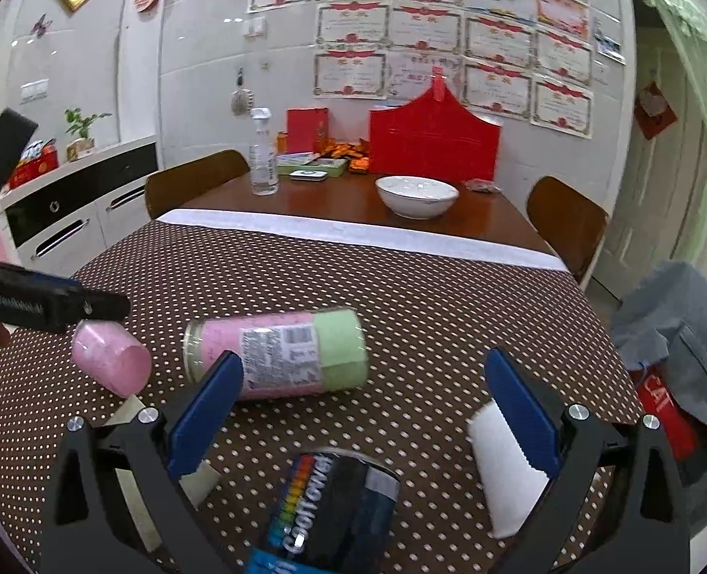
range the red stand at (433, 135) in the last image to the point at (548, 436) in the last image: 91 cm.
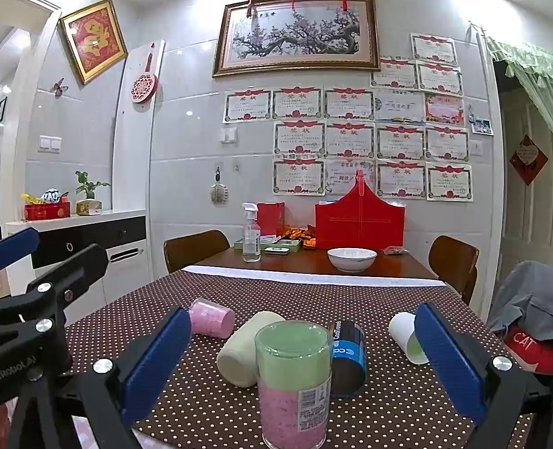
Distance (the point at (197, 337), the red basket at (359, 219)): 95 cm.
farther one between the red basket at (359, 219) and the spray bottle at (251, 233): The red basket.
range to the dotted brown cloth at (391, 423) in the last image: 24 cm.
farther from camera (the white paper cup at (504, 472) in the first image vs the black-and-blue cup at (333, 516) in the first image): The white paper cup.
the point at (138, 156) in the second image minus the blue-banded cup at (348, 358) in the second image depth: 137 cm.
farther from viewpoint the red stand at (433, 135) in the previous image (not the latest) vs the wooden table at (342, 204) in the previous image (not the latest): The red stand.
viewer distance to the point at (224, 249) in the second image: 133 cm.
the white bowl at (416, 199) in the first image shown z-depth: 53 cm.
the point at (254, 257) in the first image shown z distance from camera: 43 cm.
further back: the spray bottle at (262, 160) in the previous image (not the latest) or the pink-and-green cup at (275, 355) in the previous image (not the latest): The spray bottle.
